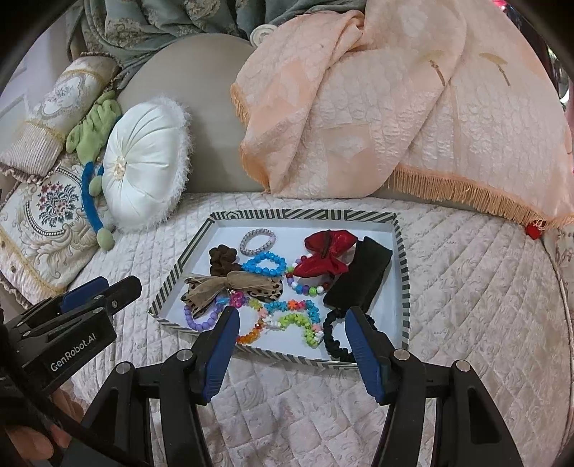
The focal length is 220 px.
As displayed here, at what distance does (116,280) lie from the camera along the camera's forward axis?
0.382 meters

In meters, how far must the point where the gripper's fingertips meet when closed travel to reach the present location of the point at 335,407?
0.133

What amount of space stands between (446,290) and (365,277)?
4.88 inches

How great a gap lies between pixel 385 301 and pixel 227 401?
218mm

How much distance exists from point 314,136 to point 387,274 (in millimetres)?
279

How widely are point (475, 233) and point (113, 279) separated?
0.745 metres

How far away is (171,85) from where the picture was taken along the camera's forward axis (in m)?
0.404

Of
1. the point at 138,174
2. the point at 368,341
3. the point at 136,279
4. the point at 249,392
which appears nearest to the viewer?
the point at 368,341

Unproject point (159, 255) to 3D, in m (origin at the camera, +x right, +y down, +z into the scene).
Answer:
(-0.272, 0.002, 0.410)

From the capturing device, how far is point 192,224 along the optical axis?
0.467 m

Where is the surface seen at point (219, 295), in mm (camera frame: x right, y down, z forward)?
(-97, 56, 293)

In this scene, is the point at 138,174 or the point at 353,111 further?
the point at 138,174

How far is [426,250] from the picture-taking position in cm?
28.9

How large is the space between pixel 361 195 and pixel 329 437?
15.26 inches

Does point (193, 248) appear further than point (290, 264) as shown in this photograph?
Yes

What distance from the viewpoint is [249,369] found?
22.5 centimetres

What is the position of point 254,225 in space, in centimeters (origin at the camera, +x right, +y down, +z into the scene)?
(-6.2, -5.4, 39.6)

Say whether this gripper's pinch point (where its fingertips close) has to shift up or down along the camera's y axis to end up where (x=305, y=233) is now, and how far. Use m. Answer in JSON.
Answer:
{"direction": "up", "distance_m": 0.071}

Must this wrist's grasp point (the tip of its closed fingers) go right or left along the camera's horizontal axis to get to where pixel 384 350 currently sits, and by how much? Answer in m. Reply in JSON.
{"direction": "right", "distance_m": 0.037}

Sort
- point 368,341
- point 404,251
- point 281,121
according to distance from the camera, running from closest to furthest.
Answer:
point 368,341 < point 404,251 < point 281,121

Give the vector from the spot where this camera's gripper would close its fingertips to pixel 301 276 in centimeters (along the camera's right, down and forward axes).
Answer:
(1.5, -1.0, 14.4)

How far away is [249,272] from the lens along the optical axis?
11.56 inches

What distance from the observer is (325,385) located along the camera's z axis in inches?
7.79

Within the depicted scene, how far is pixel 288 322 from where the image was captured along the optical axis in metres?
0.254

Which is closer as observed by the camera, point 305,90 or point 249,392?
point 249,392

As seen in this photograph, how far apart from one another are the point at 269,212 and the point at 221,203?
0.204m

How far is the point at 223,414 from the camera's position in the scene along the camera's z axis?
18.7cm
